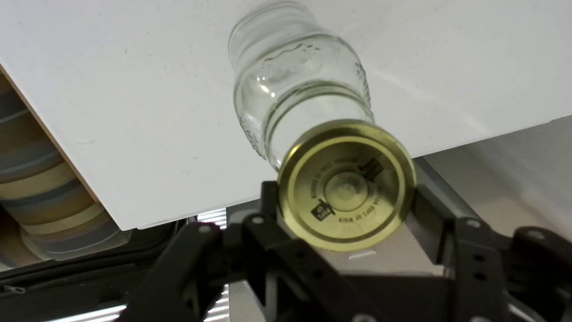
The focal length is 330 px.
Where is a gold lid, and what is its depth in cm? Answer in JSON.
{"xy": [346, 175], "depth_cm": 15.2}
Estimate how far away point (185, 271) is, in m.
0.092
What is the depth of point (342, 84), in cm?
17.8
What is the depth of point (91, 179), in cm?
36.0
